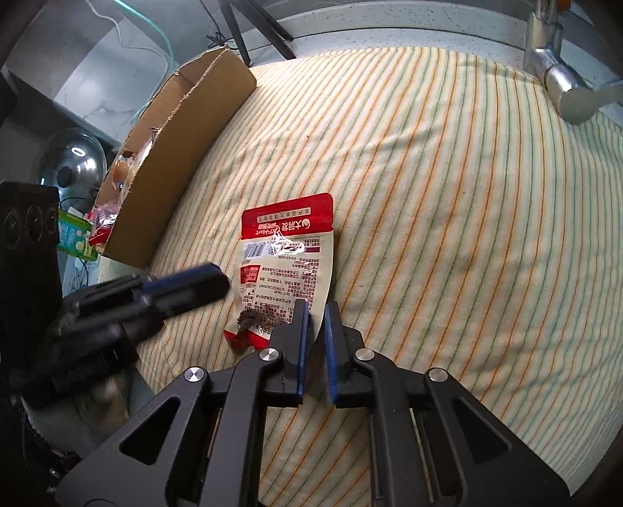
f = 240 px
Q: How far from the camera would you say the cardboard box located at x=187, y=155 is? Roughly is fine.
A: Its depth is about 21 centimetres.
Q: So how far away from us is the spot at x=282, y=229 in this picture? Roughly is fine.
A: 15 centimetres, roughly.
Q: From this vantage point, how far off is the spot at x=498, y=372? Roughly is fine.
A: 8 centimetres.
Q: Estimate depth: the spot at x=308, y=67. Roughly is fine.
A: Roughly 21 centimetres.
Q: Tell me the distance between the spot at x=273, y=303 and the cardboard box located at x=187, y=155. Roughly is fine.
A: 18 centimetres or so.
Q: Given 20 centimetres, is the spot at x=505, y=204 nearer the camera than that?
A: Yes
